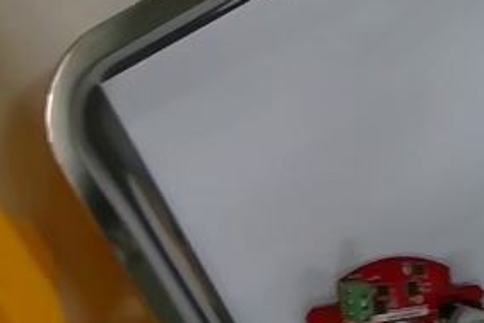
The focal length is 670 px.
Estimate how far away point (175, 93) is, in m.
0.284
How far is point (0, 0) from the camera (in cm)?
27.5
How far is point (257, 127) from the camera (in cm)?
29.1
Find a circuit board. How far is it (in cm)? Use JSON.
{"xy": [404, 322], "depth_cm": 30.2}
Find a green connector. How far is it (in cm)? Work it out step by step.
Pixel: (354, 303)
Endpoints: (355, 281), (355, 322)
Apparent span = 322 - 281 = 41 px
Real span ≈ 1.7 cm
Depth = focal length * real span / apparent span = 670 * 1.7 / 41 = 27.8 cm
